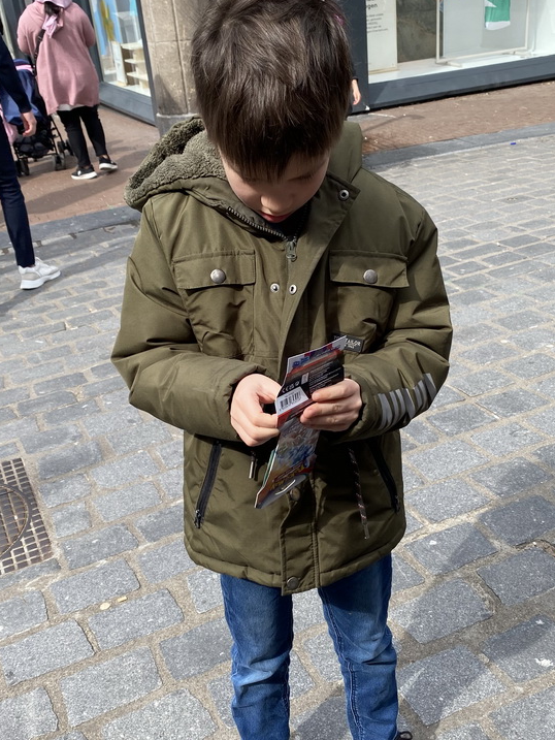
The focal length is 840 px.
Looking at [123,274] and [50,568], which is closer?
[50,568]

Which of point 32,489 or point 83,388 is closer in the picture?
point 32,489

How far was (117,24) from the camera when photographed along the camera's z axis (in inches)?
499

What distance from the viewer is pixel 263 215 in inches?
63.7

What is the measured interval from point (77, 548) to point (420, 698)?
1.44 meters

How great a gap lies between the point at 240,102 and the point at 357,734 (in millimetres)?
1516

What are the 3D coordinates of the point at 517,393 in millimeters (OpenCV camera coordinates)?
(1130, 113, 3961)

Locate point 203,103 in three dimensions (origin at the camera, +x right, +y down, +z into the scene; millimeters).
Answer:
(-126, -456, 1473)

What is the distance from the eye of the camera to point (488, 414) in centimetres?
381

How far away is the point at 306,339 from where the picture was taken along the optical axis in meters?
1.67

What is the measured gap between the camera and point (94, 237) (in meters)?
7.31

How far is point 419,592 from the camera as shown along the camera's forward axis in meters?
2.77

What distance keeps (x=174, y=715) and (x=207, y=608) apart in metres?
0.46

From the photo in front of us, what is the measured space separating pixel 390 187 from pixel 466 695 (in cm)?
146

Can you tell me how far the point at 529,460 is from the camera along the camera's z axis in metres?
3.42

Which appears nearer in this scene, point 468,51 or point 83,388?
point 83,388

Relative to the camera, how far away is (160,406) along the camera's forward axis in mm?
1663

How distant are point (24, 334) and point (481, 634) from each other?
12.3 ft

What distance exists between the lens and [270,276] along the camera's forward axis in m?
1.65

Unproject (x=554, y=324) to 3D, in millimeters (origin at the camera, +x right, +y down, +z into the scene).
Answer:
(1524, -248, 4641)

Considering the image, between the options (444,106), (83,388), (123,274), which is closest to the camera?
(83,388)

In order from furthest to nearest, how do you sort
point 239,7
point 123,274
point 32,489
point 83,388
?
point 123,274 → point 83,388 → point 32,489 → point 239,7

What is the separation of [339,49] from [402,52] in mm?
11409
